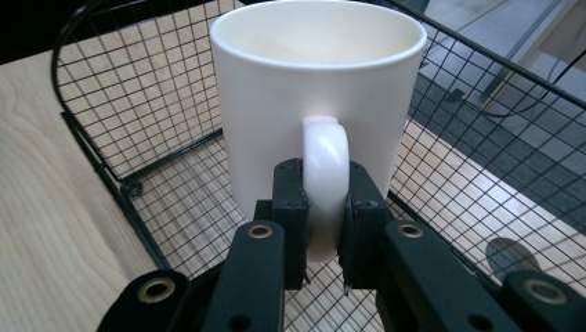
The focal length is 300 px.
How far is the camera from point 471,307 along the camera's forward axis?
4.9 centimetres

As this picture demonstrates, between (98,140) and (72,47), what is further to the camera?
(72,47)

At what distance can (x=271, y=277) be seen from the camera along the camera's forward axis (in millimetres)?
56

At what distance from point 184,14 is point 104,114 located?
230mm

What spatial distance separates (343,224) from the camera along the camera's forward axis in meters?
0.084

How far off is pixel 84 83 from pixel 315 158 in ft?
1.296

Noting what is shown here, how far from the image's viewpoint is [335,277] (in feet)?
0.813

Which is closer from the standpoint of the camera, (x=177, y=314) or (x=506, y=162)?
(x=177, y=314)

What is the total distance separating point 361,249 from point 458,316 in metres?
0.031

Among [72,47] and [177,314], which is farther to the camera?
[72,47]

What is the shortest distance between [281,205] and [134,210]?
0.236 metres

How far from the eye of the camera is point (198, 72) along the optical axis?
392 millimetres

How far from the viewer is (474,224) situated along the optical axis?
27.3 centimetres

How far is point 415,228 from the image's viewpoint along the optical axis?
72 millimetres

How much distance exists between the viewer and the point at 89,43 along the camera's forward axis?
1.342 feet

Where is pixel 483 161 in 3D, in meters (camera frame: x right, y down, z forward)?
(0.661, -0.016, 1.036)

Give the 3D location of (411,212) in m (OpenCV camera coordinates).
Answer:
(0.115, 0.045, 0.289)

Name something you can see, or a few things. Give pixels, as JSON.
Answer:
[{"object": "white mug", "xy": [314, 104]}]
